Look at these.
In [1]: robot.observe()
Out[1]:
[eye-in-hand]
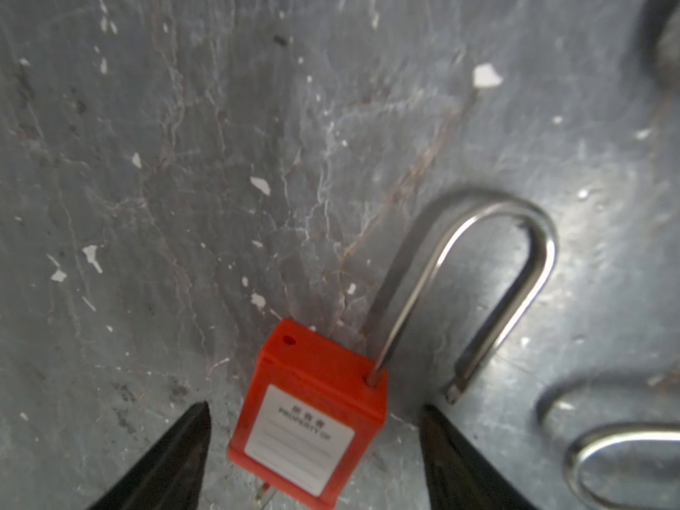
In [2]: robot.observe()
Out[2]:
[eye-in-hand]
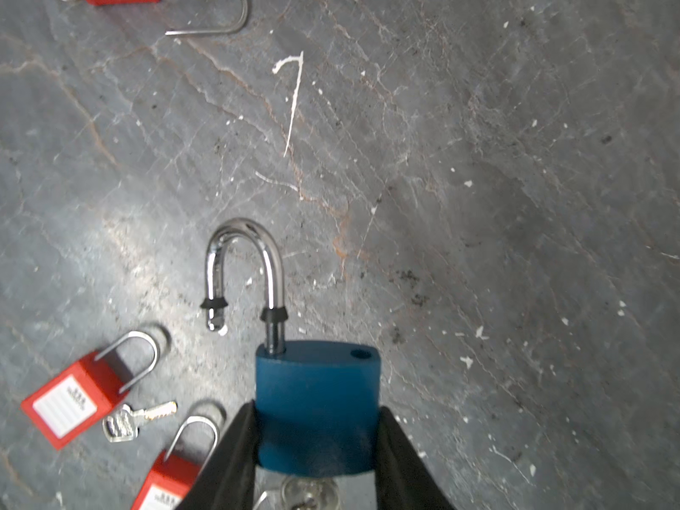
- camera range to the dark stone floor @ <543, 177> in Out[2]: 9.7 inches
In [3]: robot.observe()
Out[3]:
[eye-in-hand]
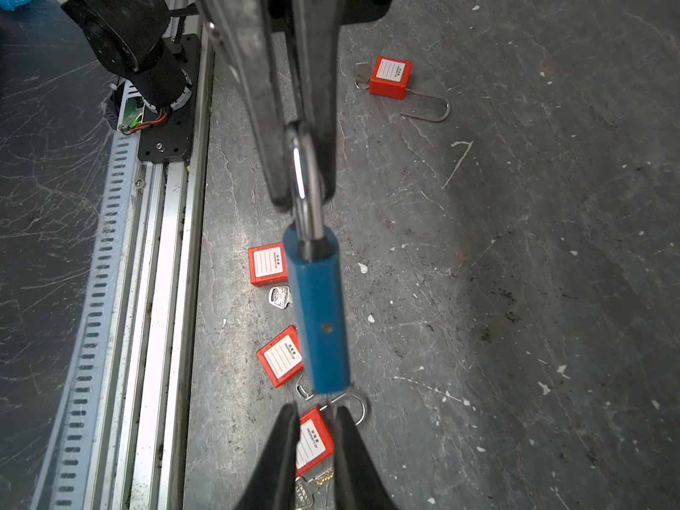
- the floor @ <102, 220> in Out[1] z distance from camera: 3.9 inches
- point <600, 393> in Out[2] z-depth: 10.6 inches
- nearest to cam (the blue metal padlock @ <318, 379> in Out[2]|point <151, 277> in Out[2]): the blue metal padlock @ <318, 379> in Out[2]
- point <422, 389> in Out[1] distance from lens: 3.8 inches
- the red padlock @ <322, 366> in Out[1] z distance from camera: 3.3 inches
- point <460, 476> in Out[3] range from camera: 10.6 inches
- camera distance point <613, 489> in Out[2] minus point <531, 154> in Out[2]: 1.4 inches
